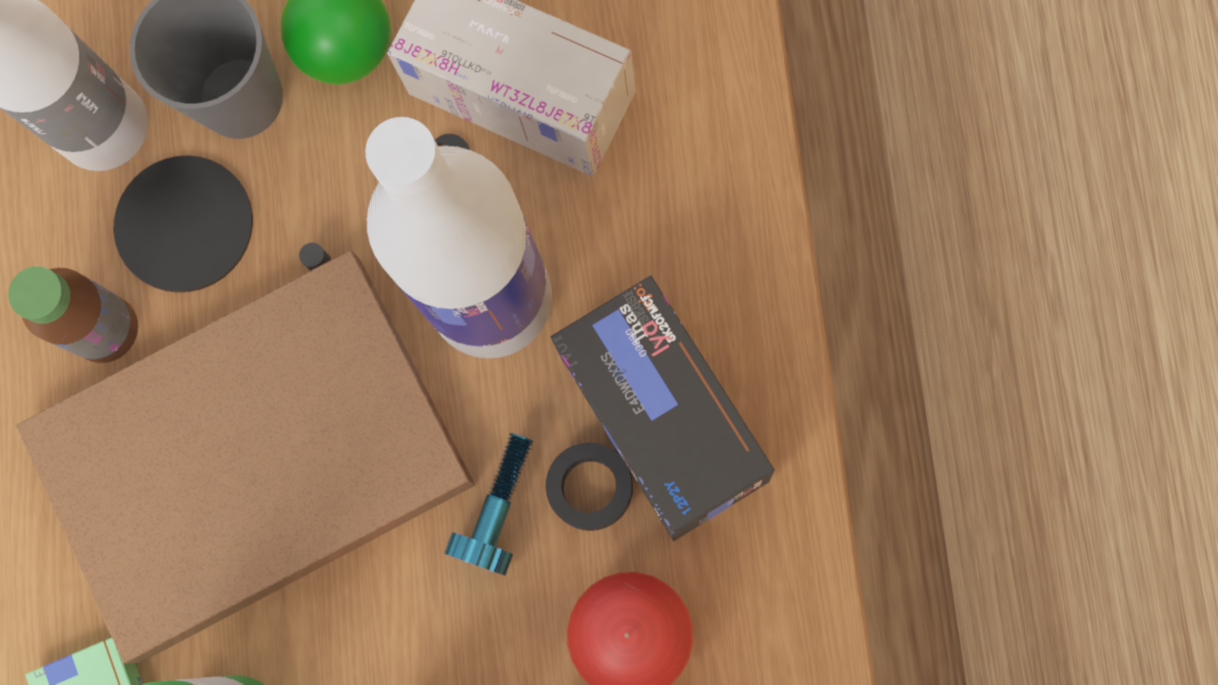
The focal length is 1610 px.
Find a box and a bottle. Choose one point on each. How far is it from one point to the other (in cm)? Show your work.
Box: at (518, 75), depth ~ 93.1 cm
Bottle: at (73, 313), depth ~ 90.8 cm
Gap in the image plane ~ 28.5 cm
Depth gap = 93.1 - 90.8 = 2.3 cm
Total distance = sqrt(gap in the image plane**2 + depth gap**2) = sqrt(28.5**2 + 2.3**2) = 28.6 cm
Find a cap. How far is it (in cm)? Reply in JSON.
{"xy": [313, 256], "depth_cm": 97.0}
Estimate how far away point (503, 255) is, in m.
0.793
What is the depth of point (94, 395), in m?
0.955
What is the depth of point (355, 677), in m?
0.947
